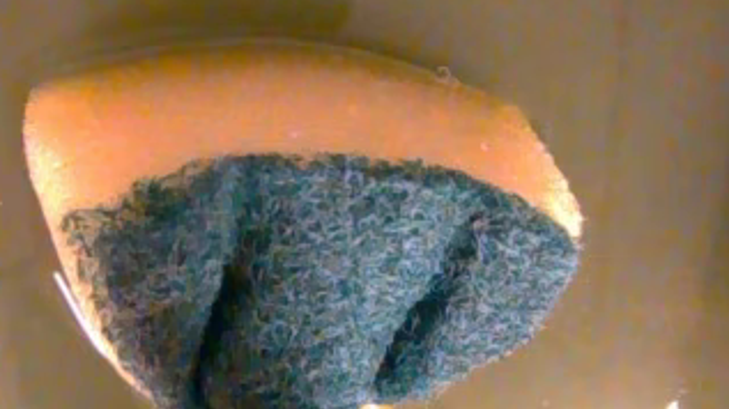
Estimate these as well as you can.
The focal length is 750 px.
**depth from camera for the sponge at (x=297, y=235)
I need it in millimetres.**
71 mm

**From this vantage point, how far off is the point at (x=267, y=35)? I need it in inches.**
3.3 in

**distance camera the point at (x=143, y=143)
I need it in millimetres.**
70 mm

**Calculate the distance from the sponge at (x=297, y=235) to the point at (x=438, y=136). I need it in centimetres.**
1.8 cm

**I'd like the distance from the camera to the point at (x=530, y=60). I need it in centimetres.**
9.2 cm

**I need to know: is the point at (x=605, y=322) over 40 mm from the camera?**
yes

